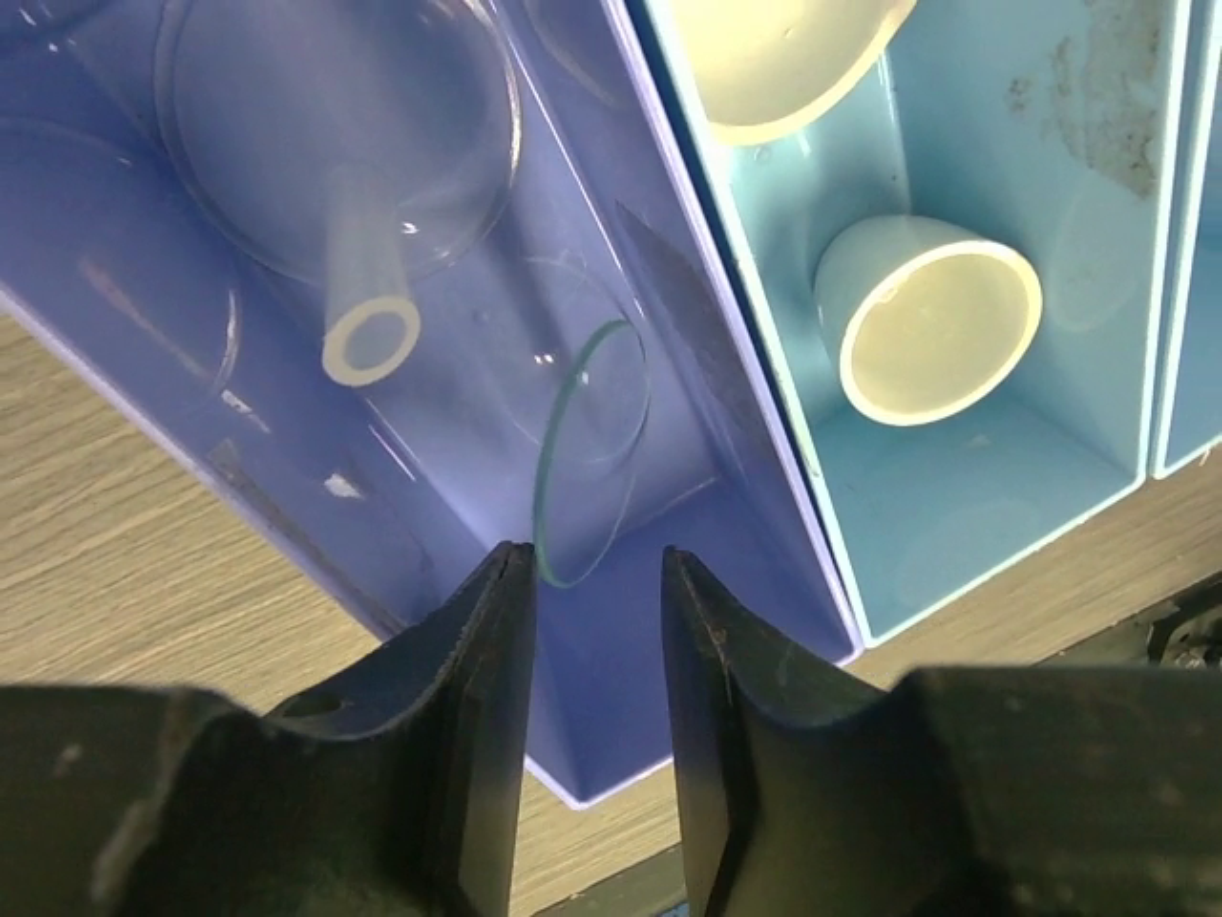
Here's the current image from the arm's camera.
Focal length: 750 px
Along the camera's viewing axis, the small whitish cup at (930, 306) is 16.5 cm out.
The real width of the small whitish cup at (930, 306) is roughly 4.4 cm.
